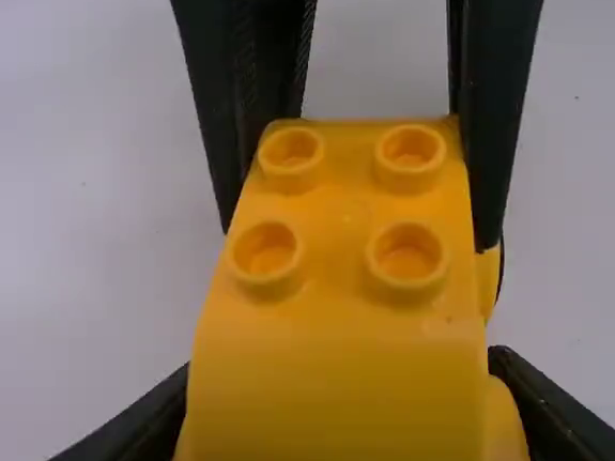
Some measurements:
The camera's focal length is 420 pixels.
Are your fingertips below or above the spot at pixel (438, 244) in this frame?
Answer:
below
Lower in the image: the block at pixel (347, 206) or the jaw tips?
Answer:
the jaw tips
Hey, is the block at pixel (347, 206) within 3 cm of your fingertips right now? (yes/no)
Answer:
no
